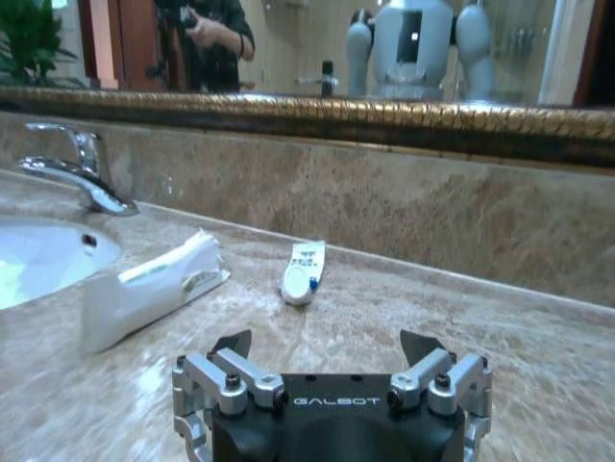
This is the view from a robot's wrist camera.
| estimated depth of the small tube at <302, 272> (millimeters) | 350 |
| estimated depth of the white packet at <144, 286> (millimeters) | 297 |
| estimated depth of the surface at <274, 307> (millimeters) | 354 |
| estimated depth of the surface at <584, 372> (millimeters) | 285 |
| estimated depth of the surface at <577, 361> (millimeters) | 297 |
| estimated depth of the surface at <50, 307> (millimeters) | 323 |
